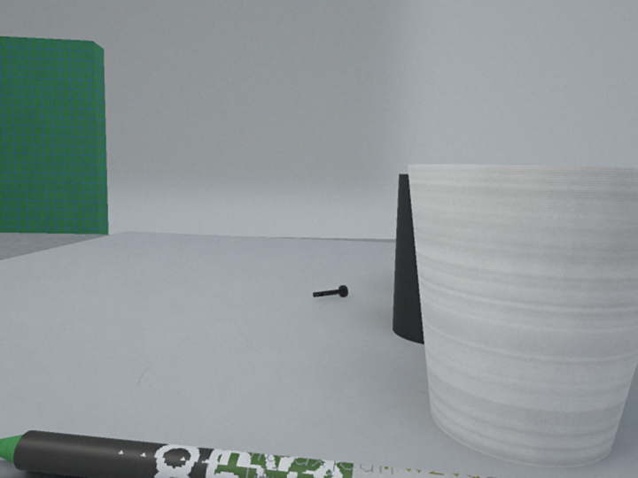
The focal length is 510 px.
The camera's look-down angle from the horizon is 7 degrees.
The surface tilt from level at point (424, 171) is 82 degrees.
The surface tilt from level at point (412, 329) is 89 degrees.
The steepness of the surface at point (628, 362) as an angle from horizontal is 82 degrees.
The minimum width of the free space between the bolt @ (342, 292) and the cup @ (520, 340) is 0.122 m.
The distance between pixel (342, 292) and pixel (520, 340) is 0.179 m.
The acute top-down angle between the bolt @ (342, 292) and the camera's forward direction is 57 degrees.
